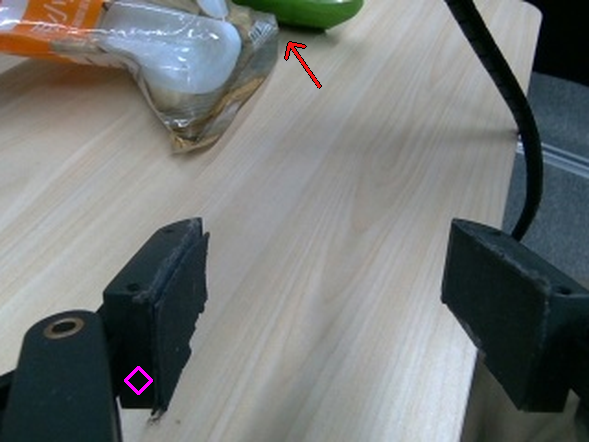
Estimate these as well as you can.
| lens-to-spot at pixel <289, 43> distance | 313 millimetres. |
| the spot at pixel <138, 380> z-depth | 69 millimetres. |
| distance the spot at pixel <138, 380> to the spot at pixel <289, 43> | 296 millimetres. |
